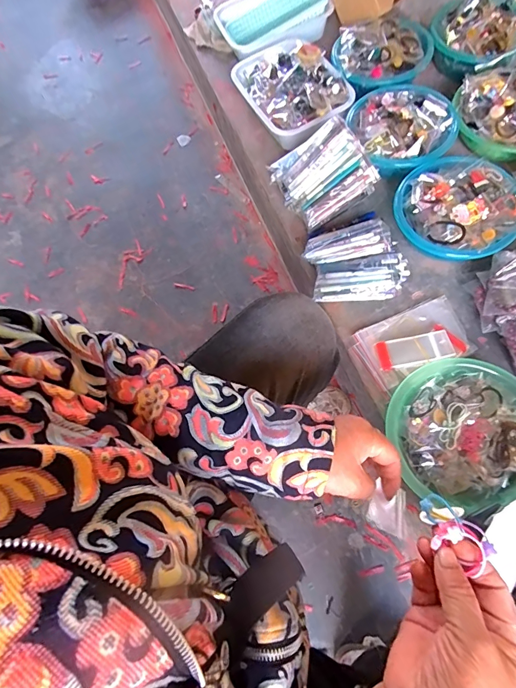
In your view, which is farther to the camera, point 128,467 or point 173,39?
point 173,39

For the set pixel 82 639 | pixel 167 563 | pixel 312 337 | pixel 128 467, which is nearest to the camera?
pixel 82 639

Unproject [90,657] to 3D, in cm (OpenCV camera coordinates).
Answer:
(-5.2, 9.7, 11.5)

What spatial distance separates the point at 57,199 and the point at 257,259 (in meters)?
0.72

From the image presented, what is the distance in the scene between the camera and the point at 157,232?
3.545 ft

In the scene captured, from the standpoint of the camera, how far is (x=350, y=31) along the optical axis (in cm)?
83.9

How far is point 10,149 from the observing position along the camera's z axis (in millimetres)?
1272

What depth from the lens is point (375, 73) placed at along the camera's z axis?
81.0cm

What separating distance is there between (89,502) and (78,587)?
7.3 cm

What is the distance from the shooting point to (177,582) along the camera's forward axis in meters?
0.20

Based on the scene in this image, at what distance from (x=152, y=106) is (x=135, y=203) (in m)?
0.41

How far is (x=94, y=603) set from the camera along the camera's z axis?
0.403ft

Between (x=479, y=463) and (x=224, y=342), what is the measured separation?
0.43 meters

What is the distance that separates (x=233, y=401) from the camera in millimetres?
322

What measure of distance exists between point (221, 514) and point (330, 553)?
0.56m

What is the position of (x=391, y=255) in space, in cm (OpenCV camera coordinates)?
(25.1, -16.6, 69.7)

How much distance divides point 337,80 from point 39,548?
38.48 inches

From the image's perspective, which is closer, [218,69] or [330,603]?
[330,603]

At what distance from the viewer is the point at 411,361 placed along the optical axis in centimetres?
65.8

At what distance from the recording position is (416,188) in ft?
2.29

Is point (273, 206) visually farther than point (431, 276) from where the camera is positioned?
Yes

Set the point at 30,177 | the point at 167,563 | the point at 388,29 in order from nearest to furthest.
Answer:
the point at 167,563 < the point at 388,29 < the point at 30,177

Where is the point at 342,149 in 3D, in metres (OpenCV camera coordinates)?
(0.159, -0.367, 0.699)
